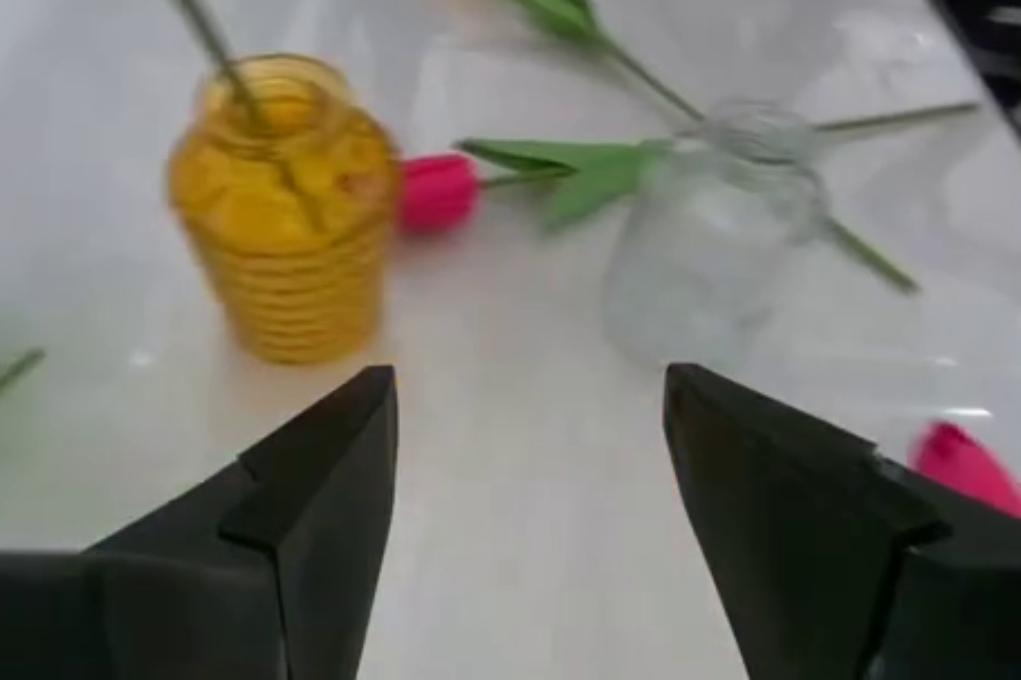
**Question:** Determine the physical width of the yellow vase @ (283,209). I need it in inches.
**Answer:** 2.7 in.

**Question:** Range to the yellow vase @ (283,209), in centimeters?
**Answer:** 21.4 cm.

